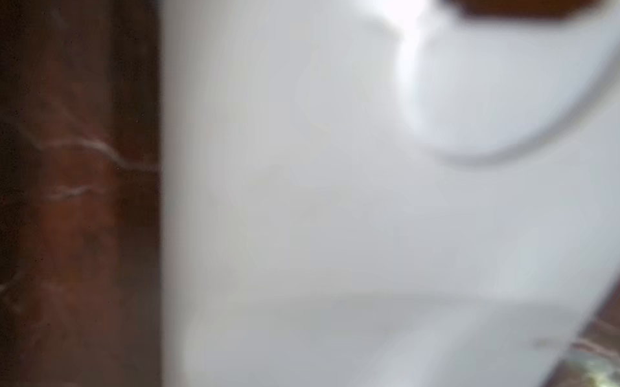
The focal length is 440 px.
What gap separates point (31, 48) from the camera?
43 mm

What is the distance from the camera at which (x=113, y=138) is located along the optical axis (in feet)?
0.16

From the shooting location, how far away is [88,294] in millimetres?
60

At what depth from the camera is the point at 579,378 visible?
93mm

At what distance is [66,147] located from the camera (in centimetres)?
4.9

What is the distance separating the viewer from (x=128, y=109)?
0.161ft

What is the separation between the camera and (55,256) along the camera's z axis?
0.06m

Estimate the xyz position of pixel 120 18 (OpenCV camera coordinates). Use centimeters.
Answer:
(-2.0, -1.7, 4.4)

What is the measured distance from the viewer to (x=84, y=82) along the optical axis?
0.151 feet

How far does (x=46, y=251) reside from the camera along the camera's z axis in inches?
2.15
